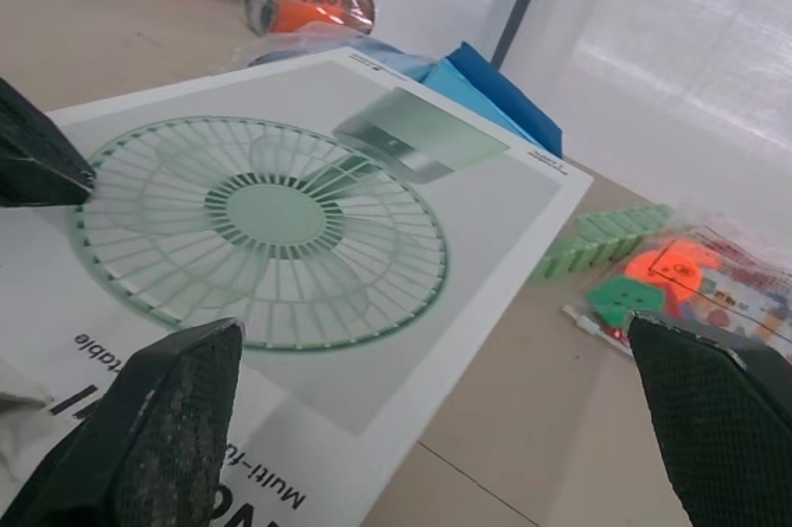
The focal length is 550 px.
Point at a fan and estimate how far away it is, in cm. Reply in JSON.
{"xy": [263, 223], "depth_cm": 16.4}
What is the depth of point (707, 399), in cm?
7.6
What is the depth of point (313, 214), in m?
0.174
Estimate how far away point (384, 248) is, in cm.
17.2
